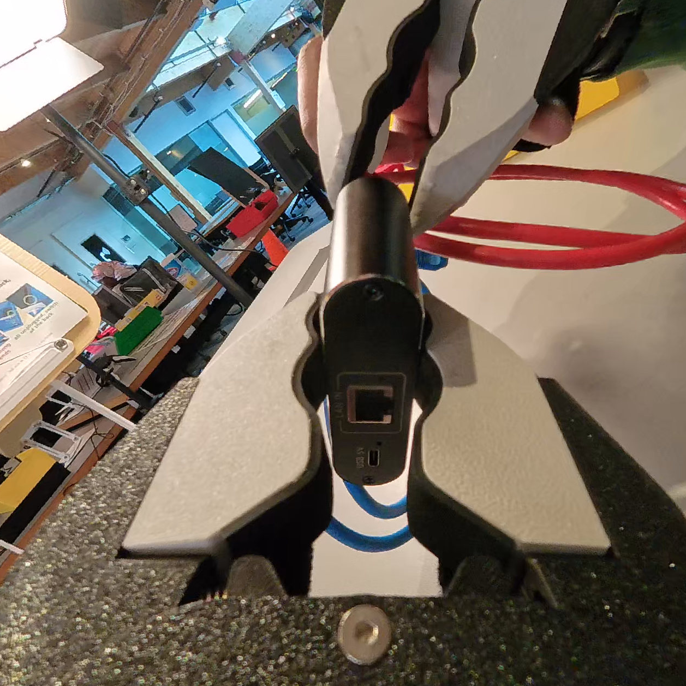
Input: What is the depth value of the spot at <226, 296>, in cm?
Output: about 224.3cm
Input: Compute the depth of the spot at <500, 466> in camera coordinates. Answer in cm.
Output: about 7.3cm
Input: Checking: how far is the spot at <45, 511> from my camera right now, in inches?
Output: about 55.4in
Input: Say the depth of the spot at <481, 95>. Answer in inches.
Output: about 5.1in
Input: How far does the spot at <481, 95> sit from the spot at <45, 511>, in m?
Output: about 1.689m
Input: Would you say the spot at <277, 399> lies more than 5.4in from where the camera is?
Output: no
